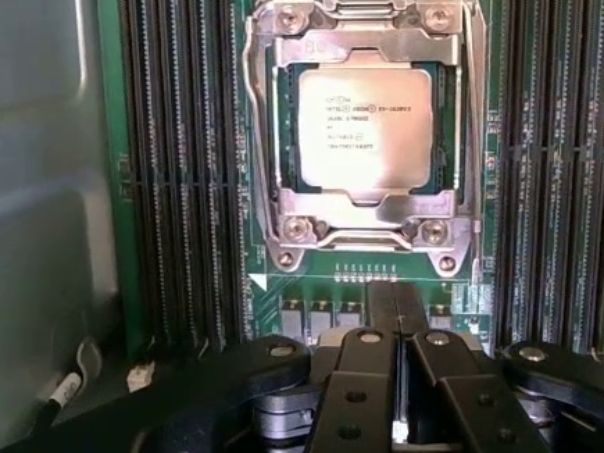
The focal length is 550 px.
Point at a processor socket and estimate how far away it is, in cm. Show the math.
Position in the image: (364, 86)
Edge pixels: (253, 119), (482, 119)
Apparent size = 482 - 253 = 229 px
True size: about 7.6 cm
Distance from the camera = focal length * true size / apparent size = 550 * 7.6 / 229 = 18.3 cm
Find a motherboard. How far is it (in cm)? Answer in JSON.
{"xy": [468, 53], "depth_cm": 17.3}
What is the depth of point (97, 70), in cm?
18.7
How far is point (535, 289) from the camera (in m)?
0.185
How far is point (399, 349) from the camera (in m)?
0.115
